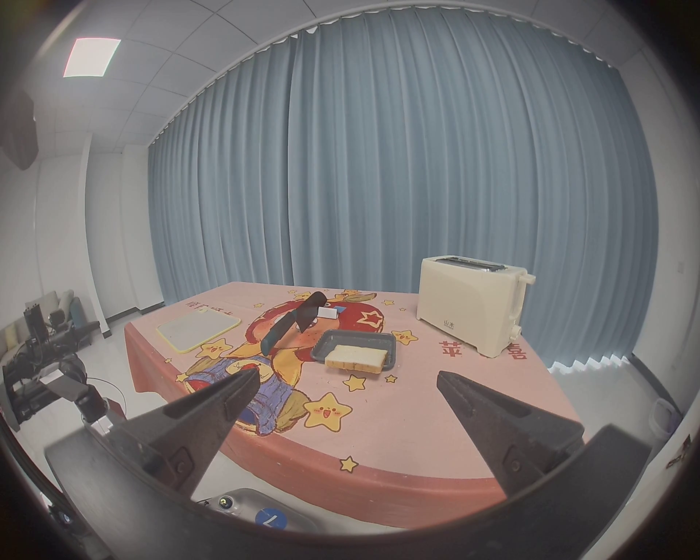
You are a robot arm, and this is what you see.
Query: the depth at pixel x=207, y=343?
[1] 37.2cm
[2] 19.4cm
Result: [1]
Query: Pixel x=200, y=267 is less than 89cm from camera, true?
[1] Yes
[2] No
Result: [2]
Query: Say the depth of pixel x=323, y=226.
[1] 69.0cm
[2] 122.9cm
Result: [2]
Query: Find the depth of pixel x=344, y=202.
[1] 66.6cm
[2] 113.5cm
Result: [2]
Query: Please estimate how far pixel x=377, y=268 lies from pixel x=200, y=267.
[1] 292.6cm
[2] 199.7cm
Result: [2]
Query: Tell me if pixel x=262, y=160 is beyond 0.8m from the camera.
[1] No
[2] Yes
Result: [2]
